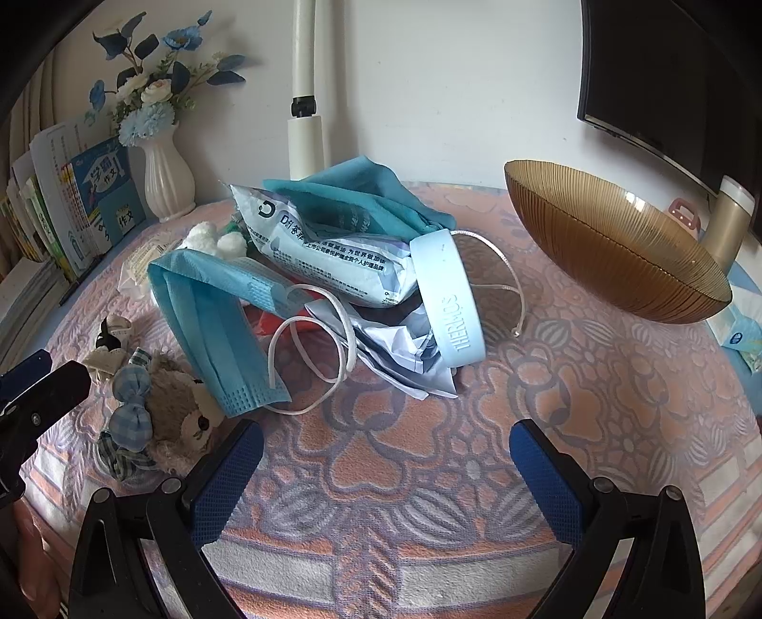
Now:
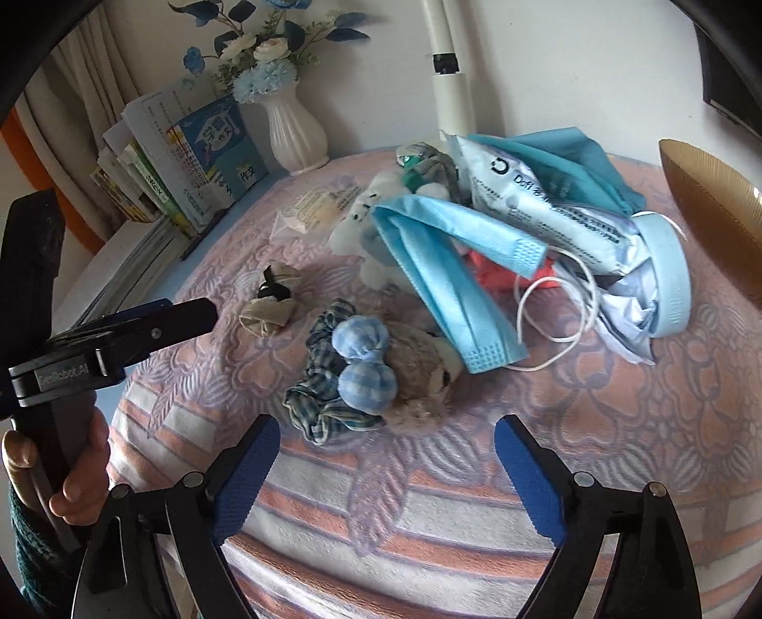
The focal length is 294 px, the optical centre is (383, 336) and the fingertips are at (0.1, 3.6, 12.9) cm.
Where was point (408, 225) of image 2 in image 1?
[174, 279]
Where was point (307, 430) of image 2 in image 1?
[111, 467]
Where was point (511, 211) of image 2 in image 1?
[275, 253]
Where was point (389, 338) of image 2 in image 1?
[149, 385]
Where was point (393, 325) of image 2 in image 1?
[162, 373]
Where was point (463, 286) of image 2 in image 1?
[215, 334]
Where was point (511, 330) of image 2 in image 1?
[265, 374]
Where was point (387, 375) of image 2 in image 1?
[142, 418]
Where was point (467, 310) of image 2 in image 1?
[214, 357]
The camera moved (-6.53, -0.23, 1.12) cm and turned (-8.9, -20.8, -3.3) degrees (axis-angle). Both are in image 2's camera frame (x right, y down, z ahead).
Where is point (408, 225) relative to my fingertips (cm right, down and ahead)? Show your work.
Match in image 1: (174, 279)
Lens distortion: too large to triangulate
Depth ≈ 12.7 cm
Right of the camera ≈ 1.1 cm
Down from the camera ≈ -5.1 cm
Offset = (right, down, depth) − fingertips = (1.1, -5.1, 12.7) − (0.1, 3.6, 12.9) = (1.0, -8.7, -0.2) cm
Between the fingers? no
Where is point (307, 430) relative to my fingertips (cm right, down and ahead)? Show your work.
Match in image 1: (111, 467)
Lens distortion: too large to triangulate
Depth ≈ 13.3 cm
Right of the camera ≈ -3.7 cm
Down from the camera ≈ 4.5 cm
Offset = (right, down, depth) − fingertips = (-3.7, 4.5, 13.3) − (0.1, 3.6, 12.9) = (-3.8, 0.9, 0.4) cm
Between the fingers? maybe
